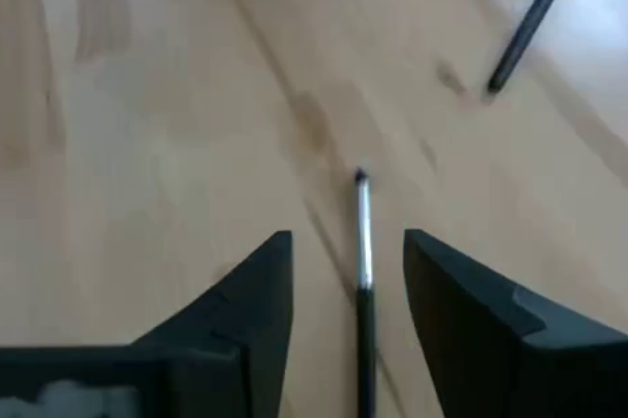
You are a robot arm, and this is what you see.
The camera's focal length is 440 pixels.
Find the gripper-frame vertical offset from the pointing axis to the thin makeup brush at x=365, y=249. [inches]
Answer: down: 1
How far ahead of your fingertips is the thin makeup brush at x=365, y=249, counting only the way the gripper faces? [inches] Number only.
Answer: 2
